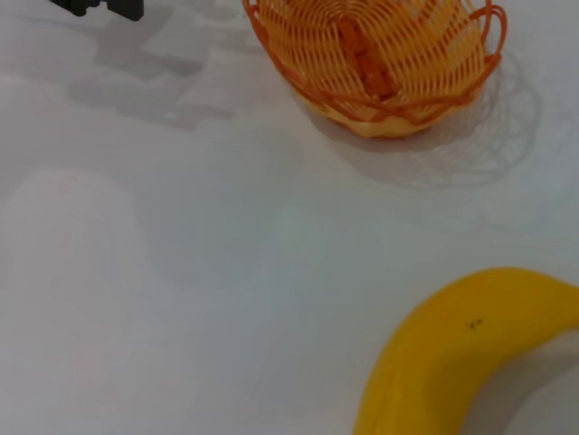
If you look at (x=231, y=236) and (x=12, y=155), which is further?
(x=12, y=155)

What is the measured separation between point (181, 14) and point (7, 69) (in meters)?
0.127

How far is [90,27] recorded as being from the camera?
40.0 centimetres

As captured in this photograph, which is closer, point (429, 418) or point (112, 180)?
point (429, 418)

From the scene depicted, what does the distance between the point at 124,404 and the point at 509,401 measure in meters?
0.157

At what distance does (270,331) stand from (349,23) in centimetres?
20.6

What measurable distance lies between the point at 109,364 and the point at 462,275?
0.165 metres

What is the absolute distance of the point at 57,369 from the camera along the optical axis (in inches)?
9.91

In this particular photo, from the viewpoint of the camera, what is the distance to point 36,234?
29.8cm

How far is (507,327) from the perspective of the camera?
217mm

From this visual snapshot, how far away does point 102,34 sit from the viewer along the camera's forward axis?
39.3 cm

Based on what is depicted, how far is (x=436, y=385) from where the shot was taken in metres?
0.207

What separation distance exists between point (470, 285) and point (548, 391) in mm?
48

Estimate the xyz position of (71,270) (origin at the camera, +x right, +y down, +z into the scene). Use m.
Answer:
(-0.114, 0.026, 0.281)

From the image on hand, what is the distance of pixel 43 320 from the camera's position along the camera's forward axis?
10.52 inches

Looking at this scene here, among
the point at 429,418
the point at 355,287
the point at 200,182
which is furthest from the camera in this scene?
the point at 200,182

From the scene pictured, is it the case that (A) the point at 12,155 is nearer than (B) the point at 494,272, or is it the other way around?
(B) the point at 494,272

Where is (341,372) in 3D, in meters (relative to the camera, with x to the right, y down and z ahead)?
(0.019, 0.064, 0.231)

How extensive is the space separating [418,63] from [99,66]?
0.210 meters

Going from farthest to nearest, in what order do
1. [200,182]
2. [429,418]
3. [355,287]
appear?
[200,182] > [355,287] > [429,418]

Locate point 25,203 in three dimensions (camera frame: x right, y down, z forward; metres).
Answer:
(-0.152, -0.009, 0.312)

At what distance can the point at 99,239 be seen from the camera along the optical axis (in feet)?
0.951

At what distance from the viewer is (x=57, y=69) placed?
0.378 metres
